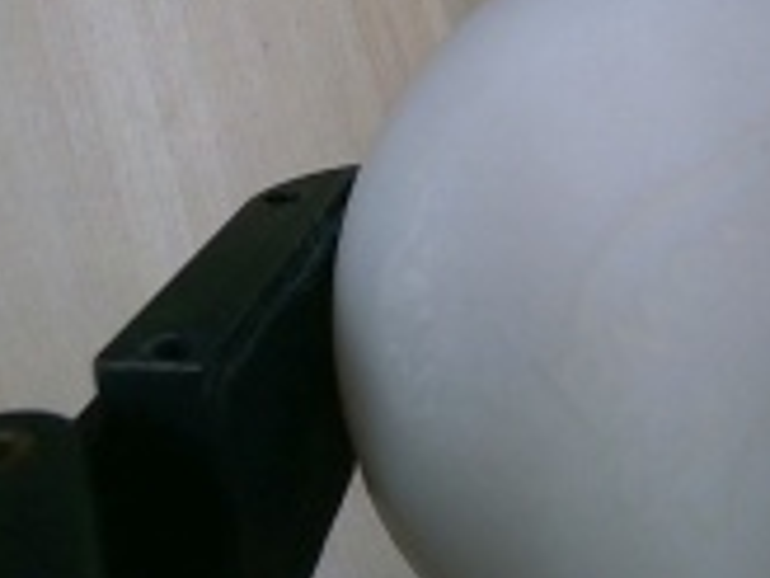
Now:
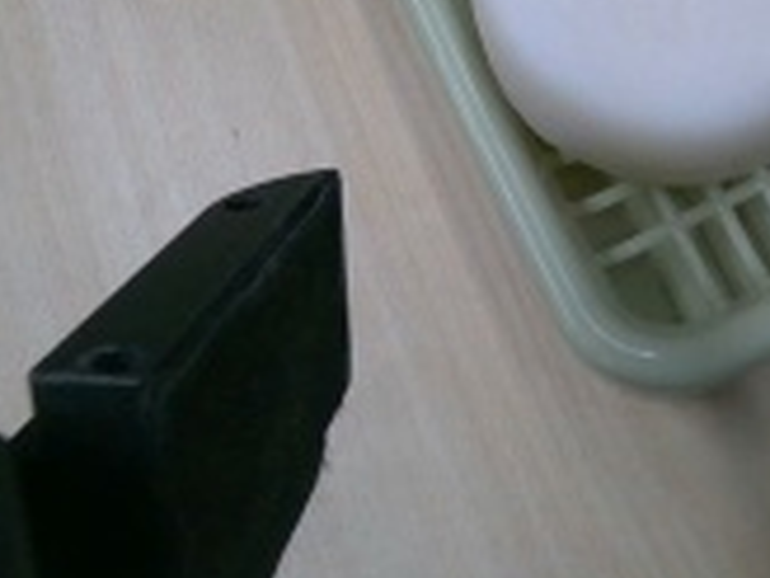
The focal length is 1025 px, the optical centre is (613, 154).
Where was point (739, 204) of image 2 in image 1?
out of view
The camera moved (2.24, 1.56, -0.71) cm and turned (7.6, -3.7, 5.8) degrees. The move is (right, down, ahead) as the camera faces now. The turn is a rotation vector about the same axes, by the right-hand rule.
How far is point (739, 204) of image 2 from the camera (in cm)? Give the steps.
In image 1: out of view, so can't triangulate
Estimated depth: about 18.2 cm
